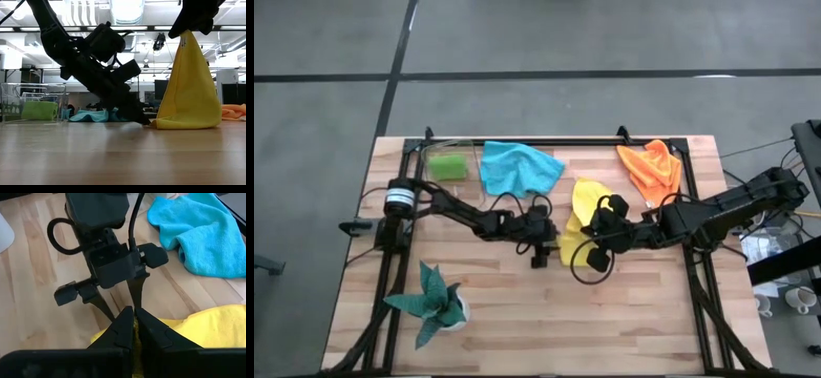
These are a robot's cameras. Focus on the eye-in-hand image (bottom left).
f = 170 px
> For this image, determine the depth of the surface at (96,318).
approx. 30.3 cm
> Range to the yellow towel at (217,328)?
approx. 28.1 cm
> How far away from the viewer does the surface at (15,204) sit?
approx. 46.2 cm
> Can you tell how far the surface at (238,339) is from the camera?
approx. 27.4 cm
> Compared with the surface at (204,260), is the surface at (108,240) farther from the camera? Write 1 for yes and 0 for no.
0
